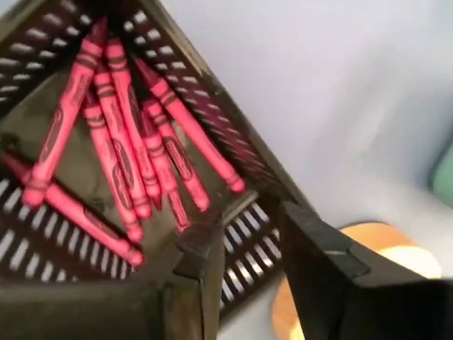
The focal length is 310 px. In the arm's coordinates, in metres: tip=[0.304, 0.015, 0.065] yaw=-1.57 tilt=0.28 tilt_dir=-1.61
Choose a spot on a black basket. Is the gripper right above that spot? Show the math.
Black basket: at (16, 225)
Going straight down, the gripper lands at: (209, 163)
Gap right in the picture ≈ -0.090 m
Gap up in the picture ≈ -0.013 m
Picture right, in the arm's axes = (cos(yaw), sin(yaw)) = (cos(-1.57), sin(-1.57)) = (0.001, -1.000)
Picture up, in the arm's axes = (-sin(yaw), cos(yaw)) = (1.000, 0.001)
Move = gap right * picture right + gap up * picture up = -0.090 * (0.001, -1.000) + (-0.013) * (1.000, 0.001) = (-0.013, 0.090) m
New position = tip + move = (0.304, 0.015) + (-0.013, 0.090) = (0.291, 0.105) m
Length of the move = sqrt((-0.013)^2 + 0.090^2) = 0.091 m
Lined up (within 0.02 m)? 0.091 >= 0.02, so no
